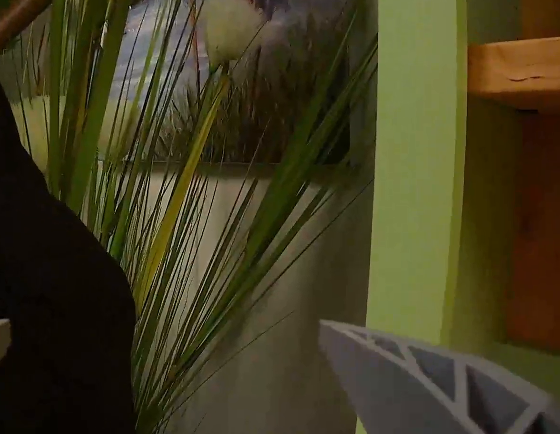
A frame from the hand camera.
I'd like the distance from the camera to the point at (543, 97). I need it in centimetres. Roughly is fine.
30 centimetres
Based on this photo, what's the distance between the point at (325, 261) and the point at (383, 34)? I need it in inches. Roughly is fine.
18 inches
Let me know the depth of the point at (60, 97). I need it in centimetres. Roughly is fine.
44 centimetres
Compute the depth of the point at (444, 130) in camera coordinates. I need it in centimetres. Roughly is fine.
29 centimetres
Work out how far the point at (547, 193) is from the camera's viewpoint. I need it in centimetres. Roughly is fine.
52 centimetres
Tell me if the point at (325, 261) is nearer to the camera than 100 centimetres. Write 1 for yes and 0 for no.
1
